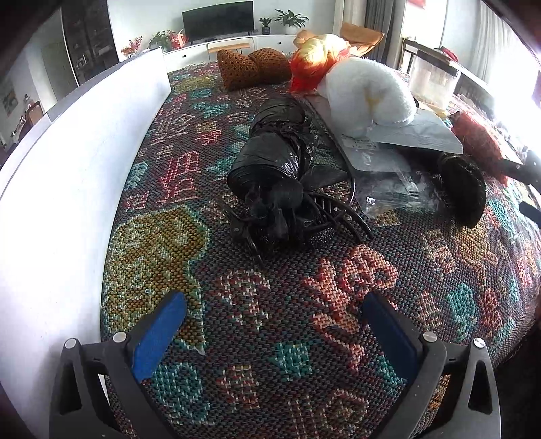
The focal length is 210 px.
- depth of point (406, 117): 4.5 in
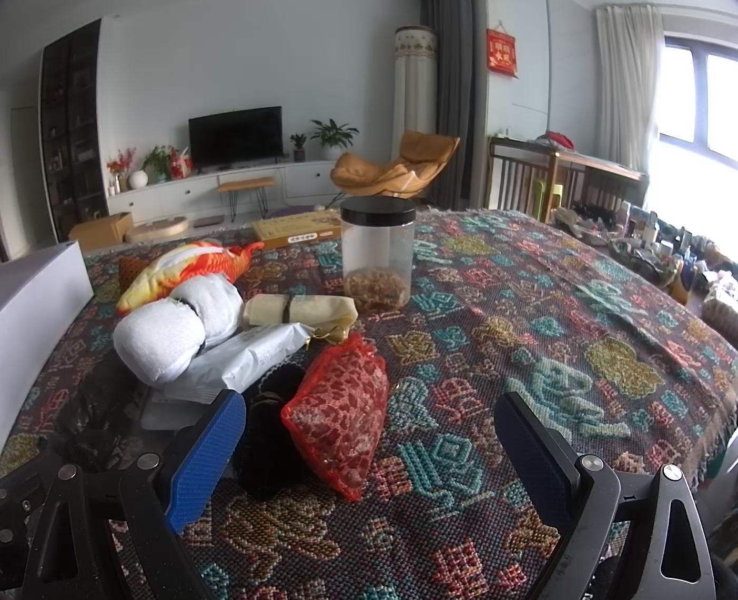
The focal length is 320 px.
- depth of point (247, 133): 98.6 in
